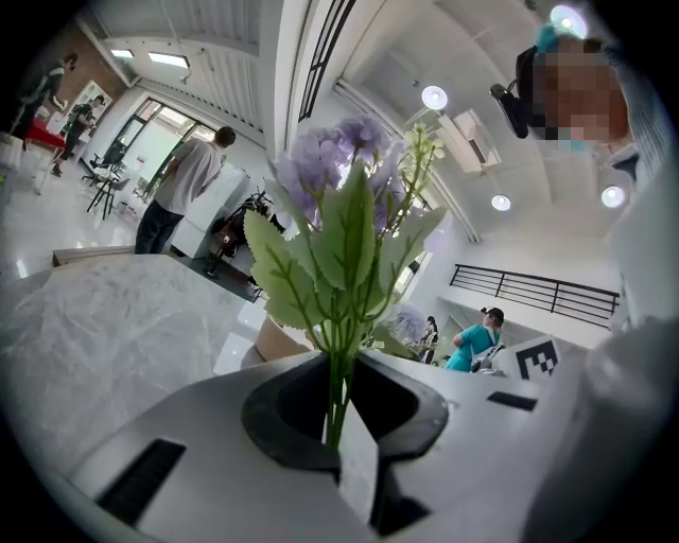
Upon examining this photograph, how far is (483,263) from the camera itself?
393.4cm

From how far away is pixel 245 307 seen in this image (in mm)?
537

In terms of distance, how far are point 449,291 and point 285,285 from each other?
571.9 cm

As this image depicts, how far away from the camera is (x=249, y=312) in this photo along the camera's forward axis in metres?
0.52

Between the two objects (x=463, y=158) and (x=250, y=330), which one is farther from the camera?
(x=463, y=158)

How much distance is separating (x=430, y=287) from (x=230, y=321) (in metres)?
5.18

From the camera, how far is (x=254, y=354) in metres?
0.34

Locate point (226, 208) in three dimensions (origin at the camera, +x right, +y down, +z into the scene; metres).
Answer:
(-1.886, -1.053, 2.267)

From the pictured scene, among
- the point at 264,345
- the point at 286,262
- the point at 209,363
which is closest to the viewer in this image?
the point at 286,262

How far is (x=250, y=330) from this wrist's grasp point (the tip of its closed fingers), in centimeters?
43.3

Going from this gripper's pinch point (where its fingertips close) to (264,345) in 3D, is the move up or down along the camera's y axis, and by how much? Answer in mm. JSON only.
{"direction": "down", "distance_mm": 126}

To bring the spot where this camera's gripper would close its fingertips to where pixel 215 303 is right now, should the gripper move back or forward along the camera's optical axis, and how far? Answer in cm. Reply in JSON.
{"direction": "forward", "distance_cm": 30.9}

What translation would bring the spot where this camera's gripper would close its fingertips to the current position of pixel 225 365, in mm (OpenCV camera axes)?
(-233, 135, 141)

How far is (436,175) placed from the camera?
3.55 m

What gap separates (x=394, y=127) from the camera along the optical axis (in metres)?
2.93

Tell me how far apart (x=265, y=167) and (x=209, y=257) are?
2036 mm

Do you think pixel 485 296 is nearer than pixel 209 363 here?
No

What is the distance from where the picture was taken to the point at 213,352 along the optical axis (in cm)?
25.9

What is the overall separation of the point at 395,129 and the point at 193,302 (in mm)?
4680

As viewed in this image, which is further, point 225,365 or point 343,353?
point 225,365

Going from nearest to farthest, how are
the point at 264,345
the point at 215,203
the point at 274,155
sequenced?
the point at 264,345
the point at 215,203
the point at 274,155

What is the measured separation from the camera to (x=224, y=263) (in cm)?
268.5

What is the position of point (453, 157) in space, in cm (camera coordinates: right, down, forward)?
(314.1, -311.4, 327.2)

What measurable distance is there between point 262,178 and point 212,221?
4.078ft

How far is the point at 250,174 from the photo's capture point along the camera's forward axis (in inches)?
100.72

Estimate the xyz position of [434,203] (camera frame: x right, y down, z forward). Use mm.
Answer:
(2912, -2071, 4239)

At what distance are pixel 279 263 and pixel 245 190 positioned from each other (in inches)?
130.62
